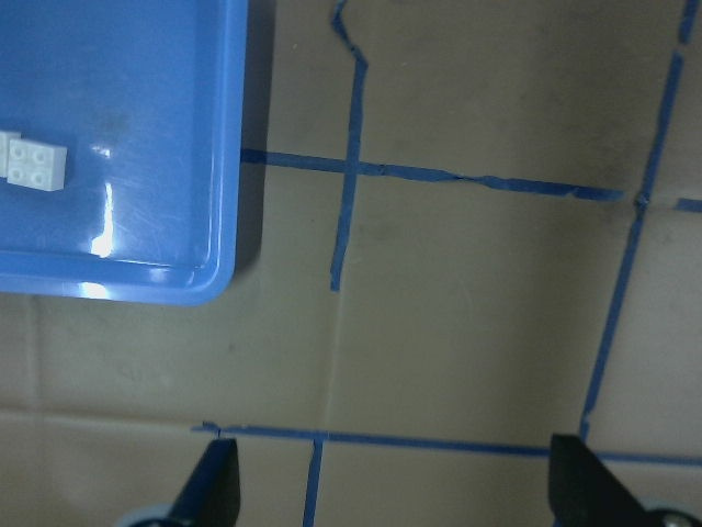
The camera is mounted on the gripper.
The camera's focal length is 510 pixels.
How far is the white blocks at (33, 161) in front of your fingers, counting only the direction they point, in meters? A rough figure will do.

Around 0.22 meters to go.

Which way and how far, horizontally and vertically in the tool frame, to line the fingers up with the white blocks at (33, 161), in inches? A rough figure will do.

You'd move 10 inches to the left and 4 inches up.

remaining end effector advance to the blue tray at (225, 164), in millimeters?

218 millimeters forward.

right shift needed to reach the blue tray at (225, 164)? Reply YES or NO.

NO.

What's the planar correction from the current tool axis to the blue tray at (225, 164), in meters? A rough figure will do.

To line the gripper up with the blue tray at (225, 164) in its own frame, it should move 0.10 meters to the left and 0.11 meters up.

